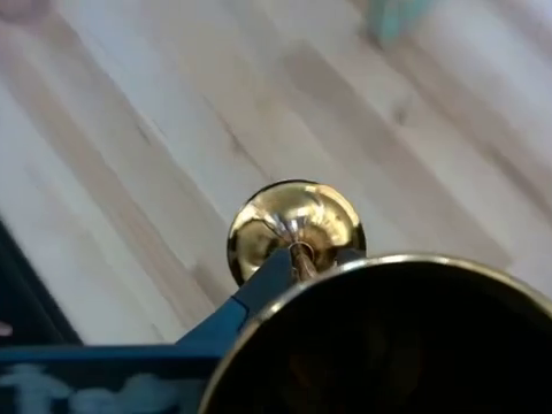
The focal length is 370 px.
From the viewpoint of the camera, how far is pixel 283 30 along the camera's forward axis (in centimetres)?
29.0

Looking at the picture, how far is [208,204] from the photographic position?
28.6 centimetres

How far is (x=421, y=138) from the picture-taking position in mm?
264

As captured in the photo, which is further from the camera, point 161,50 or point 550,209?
point 161,50

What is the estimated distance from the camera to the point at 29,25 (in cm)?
33.0

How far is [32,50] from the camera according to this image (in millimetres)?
328

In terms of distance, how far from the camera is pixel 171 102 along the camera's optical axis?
0.300m

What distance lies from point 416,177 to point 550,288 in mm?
113

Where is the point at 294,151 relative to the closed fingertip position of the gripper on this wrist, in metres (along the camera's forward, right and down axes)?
(0.170, 0.000, -0.060)

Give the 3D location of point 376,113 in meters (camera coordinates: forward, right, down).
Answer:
(0.271, 0.074, -0.069)

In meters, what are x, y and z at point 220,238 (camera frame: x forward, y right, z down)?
(0.282, -0.041, 0.024)

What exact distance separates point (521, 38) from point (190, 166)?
0.259 metres

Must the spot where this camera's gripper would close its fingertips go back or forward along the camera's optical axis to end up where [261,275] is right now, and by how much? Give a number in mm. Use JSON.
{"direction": "back", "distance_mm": 23}

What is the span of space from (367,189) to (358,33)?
119 millimetres

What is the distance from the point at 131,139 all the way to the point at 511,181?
0.284m

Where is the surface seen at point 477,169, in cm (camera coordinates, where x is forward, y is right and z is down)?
(25.5, 14.1, -2.6)

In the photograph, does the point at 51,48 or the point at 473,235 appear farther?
the point at 51,48

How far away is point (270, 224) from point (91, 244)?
0.197m

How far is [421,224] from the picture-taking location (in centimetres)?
25.8

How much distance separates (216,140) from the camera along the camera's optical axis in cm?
29.0

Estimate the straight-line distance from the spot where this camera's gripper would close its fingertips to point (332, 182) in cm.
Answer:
16.9

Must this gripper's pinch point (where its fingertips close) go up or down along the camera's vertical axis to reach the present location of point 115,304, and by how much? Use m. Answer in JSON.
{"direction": "down", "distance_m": 0.056}

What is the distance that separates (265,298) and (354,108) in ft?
0.747

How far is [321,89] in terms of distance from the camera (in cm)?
28.0
